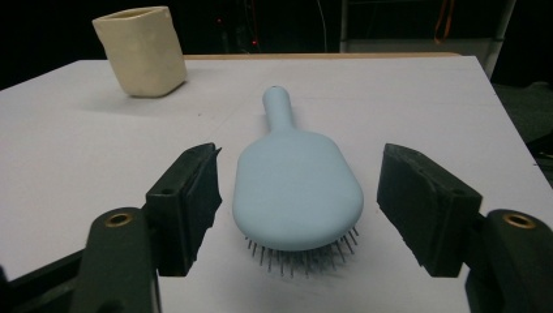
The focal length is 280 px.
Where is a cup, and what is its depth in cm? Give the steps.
Position in the image: (134, 30)
Edge pixels: (110, 63), (177, 42)
Size in the image = √((177 − 110)² + (63 − 42)²) = 70 px
Actual size ≈ 9.4 cm
Depth = focal length × actual size / size in the image = 280 × 9.4 / 70 = 37.6 cm
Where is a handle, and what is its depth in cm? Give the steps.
Position in the image: (277, 104)
Edge pixels: (266, 110), (290, 105)
Size in the image = √((290 − 266)² + (110 − 105)²) = 25 px
Actual size ≈ 2.3 cm
Depth = focal length × actual size / size in the image = 280 × 2.3 / 25 = 25.8 cm
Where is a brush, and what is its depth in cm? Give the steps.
Position in the image: (298, 192)
Edge pixels: (236, 175), (362, 190)
Size in the image = √((362 − 236)² + (190 − 175)²) = 127 px
Actual size ≈ 7.5 cm
Depth = focal length × actual size / size in the image = 280 × 7.5 / 127 = 16.5 cm
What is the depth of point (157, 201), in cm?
7.0
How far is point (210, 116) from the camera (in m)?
0.33
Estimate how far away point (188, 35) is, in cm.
169.2
